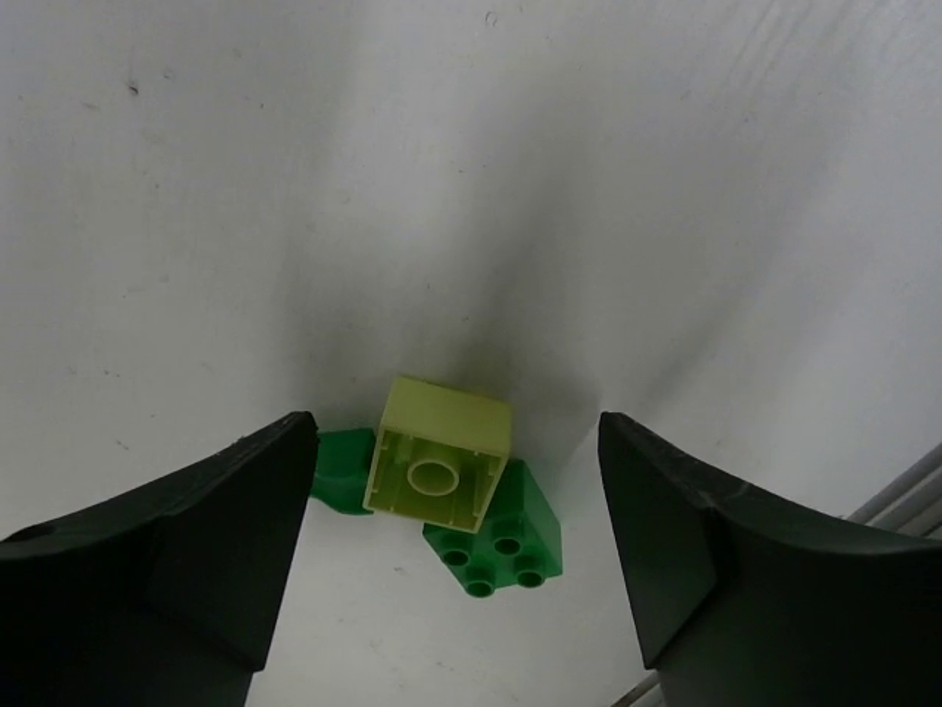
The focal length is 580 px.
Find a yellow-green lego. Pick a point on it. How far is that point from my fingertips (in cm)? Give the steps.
Where the fingertips would meet: at (452, 424), depth ≈ 14.9 cm
Yellow-green lego: at (443, 441), depth ≈ 13.5 cm
Ahead = object depth - fingertip depth = 13.5 - 14.9 = -1.4 cm
Right of the fingertips ≈ -0.2 cm
Down from the fingertips ≈ 0.2 cm
Total distance = sqrt(ahead^2 + right^2 + down^2) = sqrt((-1.4)^2 + (-0.2)^2 + 0.2^2) = 1.4 cm
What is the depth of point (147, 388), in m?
0.163
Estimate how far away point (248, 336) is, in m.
0.150
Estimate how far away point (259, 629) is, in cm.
11.3
